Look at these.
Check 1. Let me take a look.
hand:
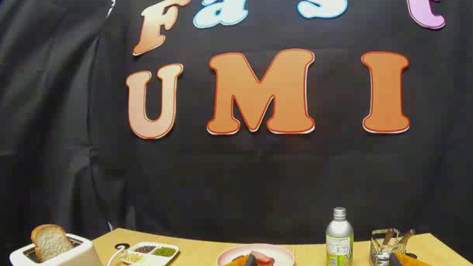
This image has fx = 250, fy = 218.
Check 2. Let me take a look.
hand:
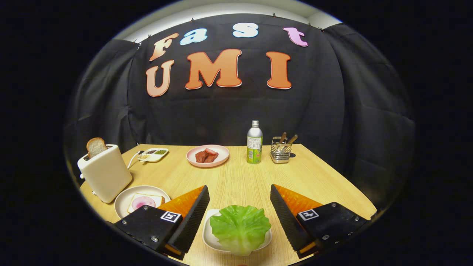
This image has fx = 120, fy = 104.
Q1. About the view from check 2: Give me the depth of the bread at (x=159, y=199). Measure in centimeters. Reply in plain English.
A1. Approximately 22.6 centimeters.

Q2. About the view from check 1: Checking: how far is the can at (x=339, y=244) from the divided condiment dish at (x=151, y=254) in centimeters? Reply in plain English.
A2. Just about 51.5 centimeters.

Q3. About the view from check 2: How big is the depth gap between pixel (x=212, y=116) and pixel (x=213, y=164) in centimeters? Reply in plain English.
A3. Pixel (x=212, y=116) sits 27.9 centimeters further back.

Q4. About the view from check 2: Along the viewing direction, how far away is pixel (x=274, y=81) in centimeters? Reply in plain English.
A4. Depth: 63.6 centimeters.

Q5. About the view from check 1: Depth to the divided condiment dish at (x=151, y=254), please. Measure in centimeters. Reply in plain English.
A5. Estimated at 62.5 centimeters.

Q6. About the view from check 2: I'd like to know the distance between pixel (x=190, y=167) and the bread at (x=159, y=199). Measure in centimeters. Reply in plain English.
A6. 23.6 centimeters or so.

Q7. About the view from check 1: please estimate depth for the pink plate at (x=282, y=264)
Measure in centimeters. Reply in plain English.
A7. Approximately 55.6 centimeters.

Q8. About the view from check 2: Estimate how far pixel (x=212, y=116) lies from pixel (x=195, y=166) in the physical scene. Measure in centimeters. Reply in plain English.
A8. Close to 39.1 centimeters.

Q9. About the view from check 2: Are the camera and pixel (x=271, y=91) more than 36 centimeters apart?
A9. yes

